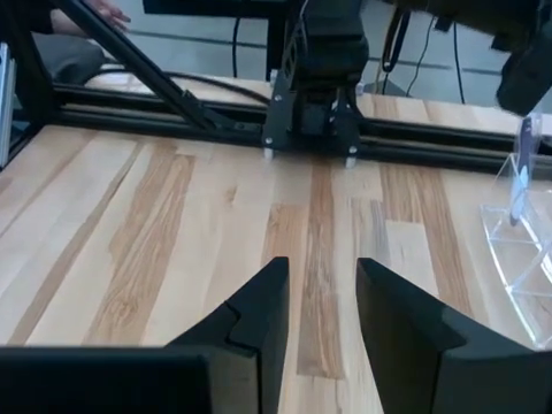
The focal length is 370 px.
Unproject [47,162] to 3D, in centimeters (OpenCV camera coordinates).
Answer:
(-27.8, -5.4, 46.1)

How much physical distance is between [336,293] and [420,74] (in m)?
2.526

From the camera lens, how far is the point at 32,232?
1.265 ft

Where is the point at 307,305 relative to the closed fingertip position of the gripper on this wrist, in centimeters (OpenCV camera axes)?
(1.5, 7.2, 23.3)

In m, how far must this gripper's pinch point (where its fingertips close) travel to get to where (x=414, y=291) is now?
0.033

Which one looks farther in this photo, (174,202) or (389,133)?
(389,133)

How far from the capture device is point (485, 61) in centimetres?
272.2

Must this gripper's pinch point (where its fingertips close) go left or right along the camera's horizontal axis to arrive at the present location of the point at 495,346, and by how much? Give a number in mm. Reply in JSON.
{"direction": "right", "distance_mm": 20}

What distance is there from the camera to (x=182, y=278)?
356 mm

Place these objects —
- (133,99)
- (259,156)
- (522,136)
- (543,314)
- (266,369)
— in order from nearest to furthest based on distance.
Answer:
(266,369)
(543,314)
(522,136)
(259,156)
(133,99)

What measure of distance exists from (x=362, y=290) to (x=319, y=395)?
0.757 feet

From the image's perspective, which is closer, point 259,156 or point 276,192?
point 276,192

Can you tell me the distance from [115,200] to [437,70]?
104.88 inches

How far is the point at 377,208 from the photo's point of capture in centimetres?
43.4

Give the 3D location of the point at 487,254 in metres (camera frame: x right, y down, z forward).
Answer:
(0.228, 0.051, 0.393)

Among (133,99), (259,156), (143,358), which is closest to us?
(143,358)

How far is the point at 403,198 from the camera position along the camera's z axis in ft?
1.472

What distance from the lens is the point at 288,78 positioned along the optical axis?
453 millimetres

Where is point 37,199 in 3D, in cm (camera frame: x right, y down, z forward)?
(-26.3, -0.8, 41.8)

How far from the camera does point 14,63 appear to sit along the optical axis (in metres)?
0.449

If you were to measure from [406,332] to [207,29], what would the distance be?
296.7 cm

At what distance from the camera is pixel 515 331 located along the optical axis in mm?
332

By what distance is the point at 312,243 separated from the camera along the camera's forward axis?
0.394 metres

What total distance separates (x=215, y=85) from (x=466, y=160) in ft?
1.284

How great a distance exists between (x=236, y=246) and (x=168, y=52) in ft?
8.391

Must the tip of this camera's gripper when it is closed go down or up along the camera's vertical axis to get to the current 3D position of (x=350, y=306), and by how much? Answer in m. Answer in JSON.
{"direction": "down", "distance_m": 0.073}
